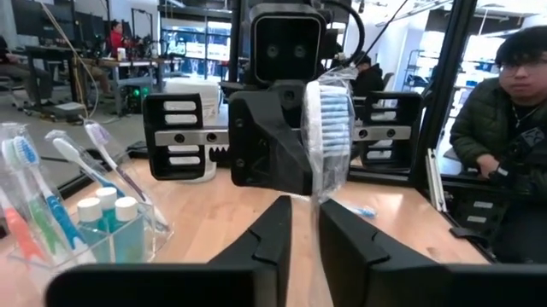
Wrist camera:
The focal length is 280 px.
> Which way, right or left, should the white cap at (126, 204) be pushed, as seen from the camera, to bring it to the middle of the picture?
right
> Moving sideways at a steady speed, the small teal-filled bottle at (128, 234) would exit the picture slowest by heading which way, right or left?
right
